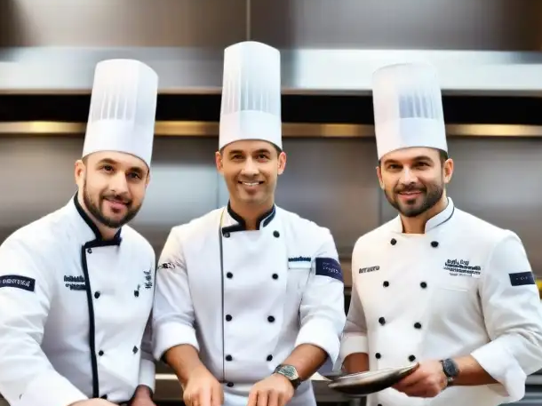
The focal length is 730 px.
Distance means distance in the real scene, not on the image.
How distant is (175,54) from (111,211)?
1.19 metres

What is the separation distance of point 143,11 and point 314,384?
2.12m

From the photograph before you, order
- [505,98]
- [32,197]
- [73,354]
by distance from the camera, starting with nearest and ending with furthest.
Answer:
[73,354] → [505,98] → [32,197]

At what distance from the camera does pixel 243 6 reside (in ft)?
12.6

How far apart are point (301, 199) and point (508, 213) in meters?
1.15

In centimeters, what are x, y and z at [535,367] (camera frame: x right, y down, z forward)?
(76, 47, 211)

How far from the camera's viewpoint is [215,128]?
3937 millimetres

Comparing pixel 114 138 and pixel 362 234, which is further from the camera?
pixel 362 234

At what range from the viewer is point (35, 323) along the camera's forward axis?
1.89m

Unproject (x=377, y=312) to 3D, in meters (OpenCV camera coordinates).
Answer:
(0.33, 0.34, 2.29)

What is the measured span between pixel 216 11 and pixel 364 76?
1157 mm

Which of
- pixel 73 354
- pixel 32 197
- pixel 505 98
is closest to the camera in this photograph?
pixel 73 354

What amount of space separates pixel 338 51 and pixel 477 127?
1233 mm

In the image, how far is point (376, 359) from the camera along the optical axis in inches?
89.3

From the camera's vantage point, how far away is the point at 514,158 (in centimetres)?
409

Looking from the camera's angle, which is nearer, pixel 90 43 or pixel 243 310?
pixel 243 310

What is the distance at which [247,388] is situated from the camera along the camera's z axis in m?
2.29

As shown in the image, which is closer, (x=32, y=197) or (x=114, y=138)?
(x=114, y=138)

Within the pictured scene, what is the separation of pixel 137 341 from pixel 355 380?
78 centimetres

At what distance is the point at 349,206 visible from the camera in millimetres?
4043

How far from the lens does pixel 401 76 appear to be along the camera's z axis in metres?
2.36

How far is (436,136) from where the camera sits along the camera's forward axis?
227cm

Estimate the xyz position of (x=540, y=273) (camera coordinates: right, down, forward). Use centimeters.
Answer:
(147, 39, 404)
